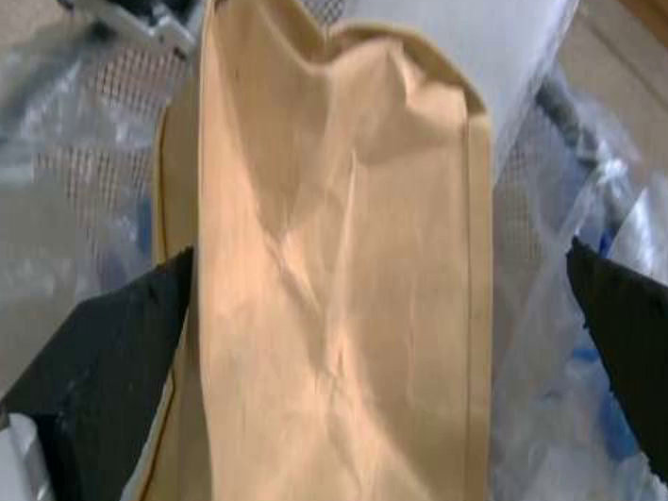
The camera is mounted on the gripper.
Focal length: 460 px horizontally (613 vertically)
**Question:** Let me know the depth of the spot at pixel [595, 26]. Use m. A rough figure will do.
**Answer:** It's about 1.24 m away.

**Question:** Is the spot at pixel [588, 9] or the spot at pixel [17, 18] the nearer one?
**Answer:** The spot at pixel [17, 18], I think.

**Question:** Compare the depth of the spot at pixel [632, 110] and the spot at pixel [48, 0]; which is closer to the camera?
**Answer:** The spot at pixel [48, 0] is closest.

**Question:** what is distance of the spot at pixel [593, 36] to the camera
Use m. A rough figure will do.
**Answer:** Depth: 1.21 m.

**Question:** Does the spot at pixel [664, 111] sit beyond the 0.52 m mark from the camera?
**Answer:** Yes.

**Question:** Any idea how far the spot at pixel [588, 9] is from the spot at pixel [48, 0]? Use m. A rough figure will do.
**Answer:** Roughly 1.29 m in a straight line.

**Question:** How far is the spot at pixel [632, 110] to the spot at pixel [664, 111]? Use m. A rough figure will do.
**Answer:** My estimate is 0.11 m.

